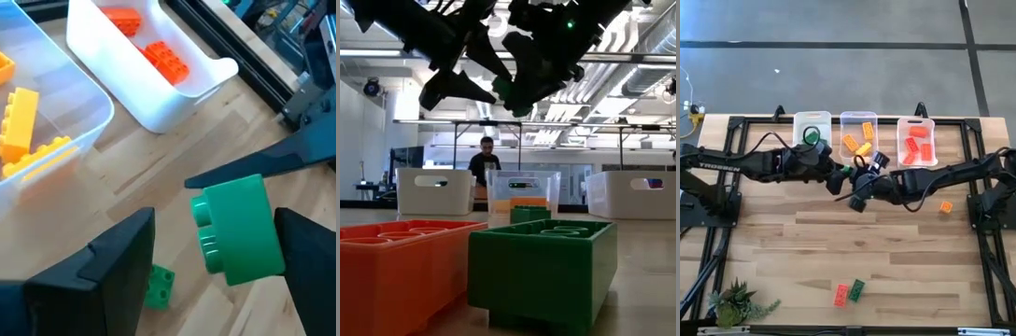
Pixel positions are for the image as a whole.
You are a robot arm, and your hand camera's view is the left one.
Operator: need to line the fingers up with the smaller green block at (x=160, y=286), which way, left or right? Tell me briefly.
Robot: Looks like left.
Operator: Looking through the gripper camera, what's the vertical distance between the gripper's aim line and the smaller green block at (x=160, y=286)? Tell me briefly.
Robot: It's 132 millimetres down.
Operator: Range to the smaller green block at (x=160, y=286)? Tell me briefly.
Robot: I'd estimate 268 millimetres.
